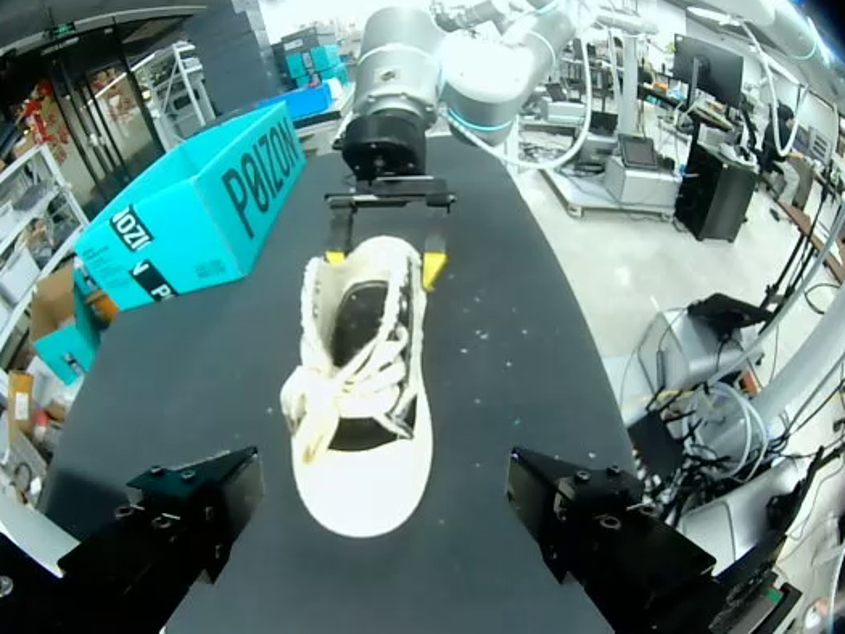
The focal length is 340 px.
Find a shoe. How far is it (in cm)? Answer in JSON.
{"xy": [353, 403], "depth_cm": 19.4}
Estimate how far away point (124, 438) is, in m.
0.296
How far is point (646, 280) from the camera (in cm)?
117.6
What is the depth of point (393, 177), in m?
0.310
